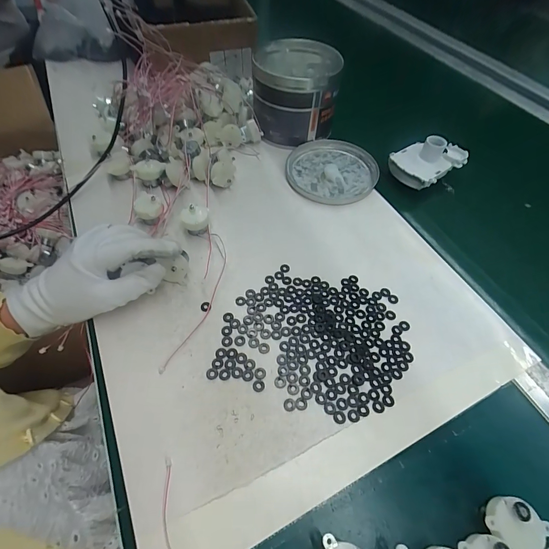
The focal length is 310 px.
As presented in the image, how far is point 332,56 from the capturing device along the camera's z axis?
0.46m

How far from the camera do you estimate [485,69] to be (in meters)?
0.69

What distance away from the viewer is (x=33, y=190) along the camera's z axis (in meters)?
0.54

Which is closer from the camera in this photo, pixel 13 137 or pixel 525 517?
pixel 525 517

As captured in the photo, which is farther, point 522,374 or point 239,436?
point 522,374

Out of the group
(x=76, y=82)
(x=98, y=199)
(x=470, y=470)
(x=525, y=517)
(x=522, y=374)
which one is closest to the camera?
(x=525, y=517)

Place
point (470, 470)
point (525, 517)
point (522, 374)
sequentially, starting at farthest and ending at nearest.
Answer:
point (522, 374), point (470, 470), point (525, 517)

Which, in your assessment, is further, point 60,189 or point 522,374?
point 60,189

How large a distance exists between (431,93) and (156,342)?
2.653ft

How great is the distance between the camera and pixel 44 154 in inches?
22.78

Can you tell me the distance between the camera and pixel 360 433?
0.26 meters

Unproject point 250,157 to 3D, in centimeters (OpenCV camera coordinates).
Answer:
(-3.5, -16.7, 44.4)

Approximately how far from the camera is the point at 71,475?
25.3 centimetres

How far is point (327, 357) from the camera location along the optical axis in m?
0.30

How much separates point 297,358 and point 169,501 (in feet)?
0.49

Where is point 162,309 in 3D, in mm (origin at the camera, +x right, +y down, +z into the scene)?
(-114, 36, 317)

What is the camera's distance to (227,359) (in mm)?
295

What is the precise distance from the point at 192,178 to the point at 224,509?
1.204 feet

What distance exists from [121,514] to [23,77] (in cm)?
72.1

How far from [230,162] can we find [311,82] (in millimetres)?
145

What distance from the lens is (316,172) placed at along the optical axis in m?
0.46

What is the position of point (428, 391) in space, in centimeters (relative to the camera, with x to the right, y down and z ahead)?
(14.0, 10.7, 28.4)

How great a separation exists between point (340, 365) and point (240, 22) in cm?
53.5
